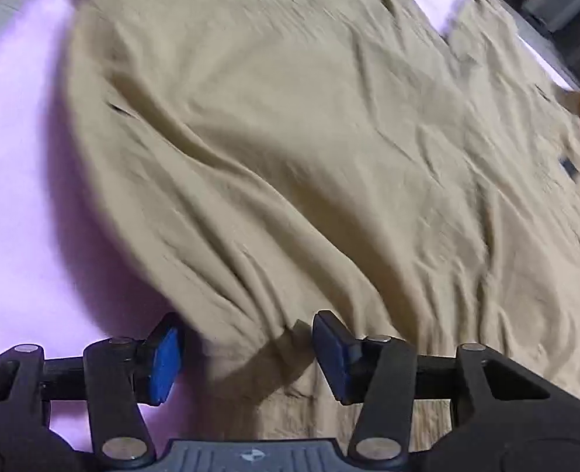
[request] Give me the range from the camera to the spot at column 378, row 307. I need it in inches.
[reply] approximately 7.5 in
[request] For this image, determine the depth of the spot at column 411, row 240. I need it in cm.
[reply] approximately 23.1 cm
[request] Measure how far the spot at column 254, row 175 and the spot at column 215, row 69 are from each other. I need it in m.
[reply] approximately 0.076 m
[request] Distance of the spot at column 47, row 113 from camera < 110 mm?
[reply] no
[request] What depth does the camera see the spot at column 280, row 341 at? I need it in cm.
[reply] approximately 15.8 cm
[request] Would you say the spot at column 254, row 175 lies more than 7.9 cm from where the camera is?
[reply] yes
